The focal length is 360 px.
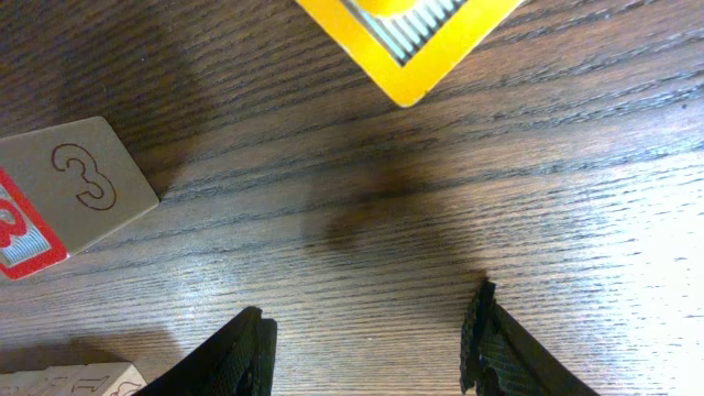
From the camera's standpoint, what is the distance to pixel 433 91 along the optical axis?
0.251ft

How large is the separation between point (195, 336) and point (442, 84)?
0.406 feet

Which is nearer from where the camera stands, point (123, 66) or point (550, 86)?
point (550, 86)

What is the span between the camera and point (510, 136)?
0.251 feet

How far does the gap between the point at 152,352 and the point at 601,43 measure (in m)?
0.177

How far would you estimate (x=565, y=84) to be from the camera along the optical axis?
7.0 cm

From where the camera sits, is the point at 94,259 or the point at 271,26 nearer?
the point at 271,26

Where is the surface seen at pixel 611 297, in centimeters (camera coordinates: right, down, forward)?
(6.3, 2.4, 8.5)

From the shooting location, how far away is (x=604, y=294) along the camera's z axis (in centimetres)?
8.5

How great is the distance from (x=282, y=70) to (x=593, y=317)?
0.097m

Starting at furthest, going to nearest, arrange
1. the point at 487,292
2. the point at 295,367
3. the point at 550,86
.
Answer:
the point at 295,367 > the point at 487,292 > the point at 550,86

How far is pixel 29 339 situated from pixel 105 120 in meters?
0.139

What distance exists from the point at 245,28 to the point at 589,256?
9.5 cm

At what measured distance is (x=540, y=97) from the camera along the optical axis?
0.236ft

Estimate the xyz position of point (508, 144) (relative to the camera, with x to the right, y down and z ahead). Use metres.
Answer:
(0.035, -0.011, 0.077)

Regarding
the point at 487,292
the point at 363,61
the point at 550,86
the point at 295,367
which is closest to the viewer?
the point at 363,61

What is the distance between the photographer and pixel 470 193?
84 mm

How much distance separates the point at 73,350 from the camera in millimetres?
162

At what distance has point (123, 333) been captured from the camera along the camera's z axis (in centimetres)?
14.6

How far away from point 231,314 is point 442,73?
0.109 m

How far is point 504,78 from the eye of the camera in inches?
2.84

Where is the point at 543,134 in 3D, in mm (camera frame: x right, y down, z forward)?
(41, -13, 74)
